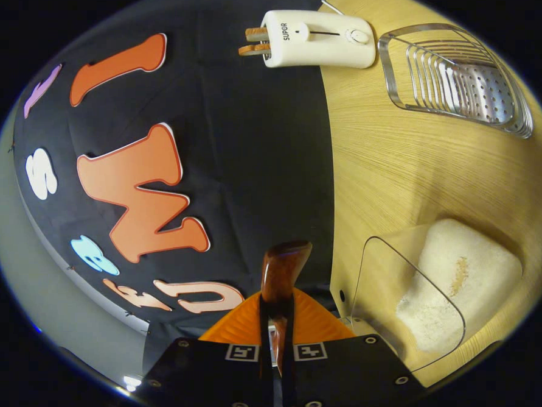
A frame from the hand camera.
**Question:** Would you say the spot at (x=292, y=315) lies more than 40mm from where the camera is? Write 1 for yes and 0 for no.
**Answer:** 1

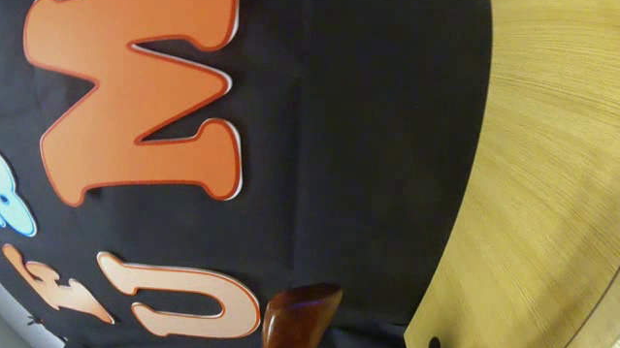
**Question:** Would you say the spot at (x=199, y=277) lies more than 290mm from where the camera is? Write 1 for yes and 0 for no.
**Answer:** 1

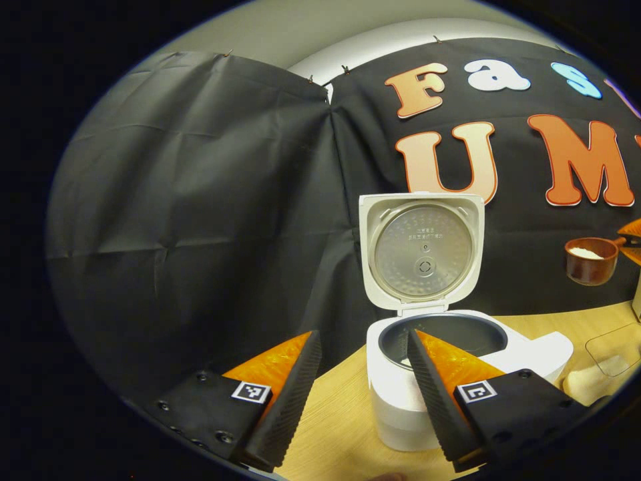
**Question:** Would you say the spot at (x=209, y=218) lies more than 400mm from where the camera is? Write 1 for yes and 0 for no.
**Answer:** 1

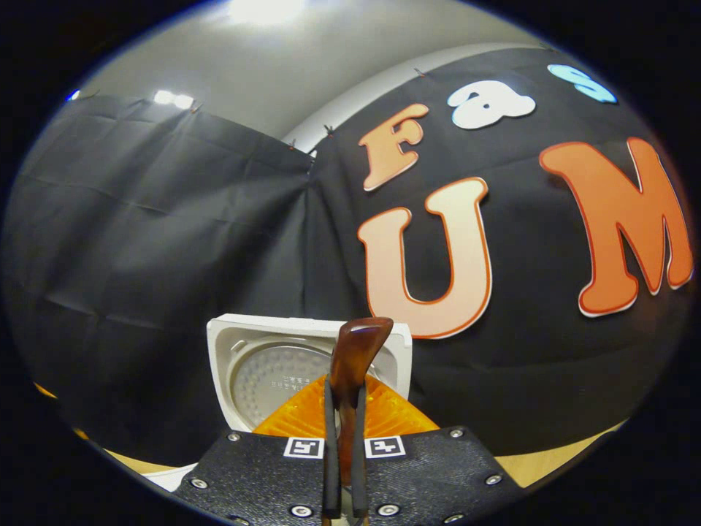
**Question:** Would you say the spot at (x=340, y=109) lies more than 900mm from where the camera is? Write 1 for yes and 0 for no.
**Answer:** 1

